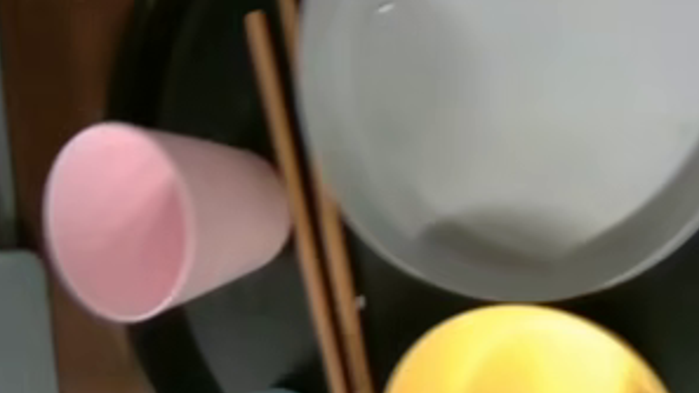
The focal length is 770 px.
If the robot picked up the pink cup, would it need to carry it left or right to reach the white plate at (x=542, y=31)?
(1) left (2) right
2
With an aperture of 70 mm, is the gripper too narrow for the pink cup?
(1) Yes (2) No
1
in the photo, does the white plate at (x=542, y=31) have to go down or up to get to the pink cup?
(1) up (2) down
2
